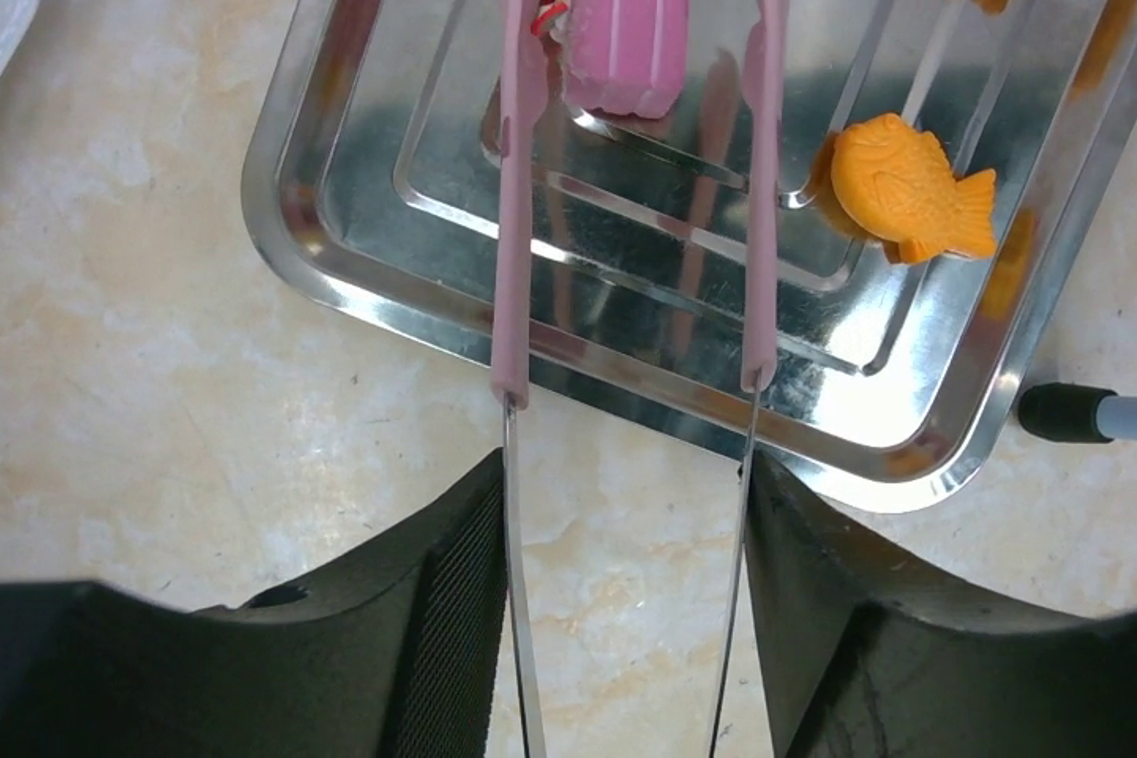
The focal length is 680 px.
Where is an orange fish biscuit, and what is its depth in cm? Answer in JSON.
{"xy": [923, 209], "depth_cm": 21.1}
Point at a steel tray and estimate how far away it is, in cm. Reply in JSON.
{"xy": [370, 174], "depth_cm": 22.4}
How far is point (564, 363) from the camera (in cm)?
22.9
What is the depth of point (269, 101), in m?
0.215
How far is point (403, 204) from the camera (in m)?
0.225
